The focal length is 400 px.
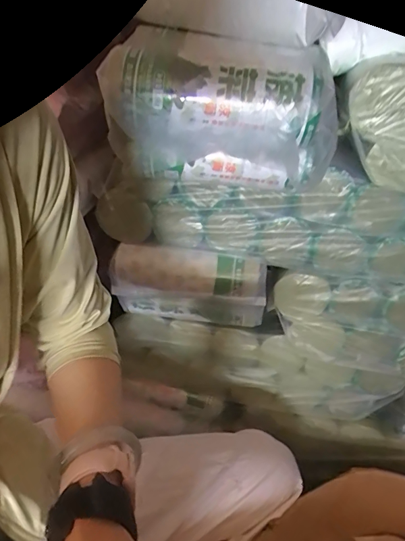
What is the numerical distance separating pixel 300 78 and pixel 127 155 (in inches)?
8.70

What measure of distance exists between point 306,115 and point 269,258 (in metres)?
0.240

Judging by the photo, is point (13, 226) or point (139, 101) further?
point (139, 101)

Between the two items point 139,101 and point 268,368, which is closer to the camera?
point 139,101

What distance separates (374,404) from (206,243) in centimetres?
43.0

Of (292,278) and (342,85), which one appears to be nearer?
(342,85)

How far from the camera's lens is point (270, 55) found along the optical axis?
1.448ft

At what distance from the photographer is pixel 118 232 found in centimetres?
64.7

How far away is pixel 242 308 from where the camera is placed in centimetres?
65.2

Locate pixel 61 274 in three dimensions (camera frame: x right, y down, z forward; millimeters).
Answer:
(-115, 3, 326)

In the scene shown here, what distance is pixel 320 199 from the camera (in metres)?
0.563

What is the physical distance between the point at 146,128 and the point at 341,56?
277mm

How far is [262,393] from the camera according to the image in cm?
74.1

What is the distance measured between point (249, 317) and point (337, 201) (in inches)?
9.21

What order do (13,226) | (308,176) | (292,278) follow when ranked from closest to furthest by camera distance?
(13,226) → (308,176) → (292,278)

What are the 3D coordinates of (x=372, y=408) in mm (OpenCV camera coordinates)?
(308, 249, 723)

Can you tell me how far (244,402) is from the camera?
2.477ft

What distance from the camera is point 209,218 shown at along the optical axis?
0.597 metres

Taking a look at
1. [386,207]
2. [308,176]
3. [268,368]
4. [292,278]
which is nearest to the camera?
[308,176]

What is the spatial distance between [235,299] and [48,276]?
35.2cm

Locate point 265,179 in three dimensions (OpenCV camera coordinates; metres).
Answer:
(0.079, -0.113, 0.498)

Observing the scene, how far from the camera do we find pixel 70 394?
346 millimetres

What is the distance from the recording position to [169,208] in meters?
0.599
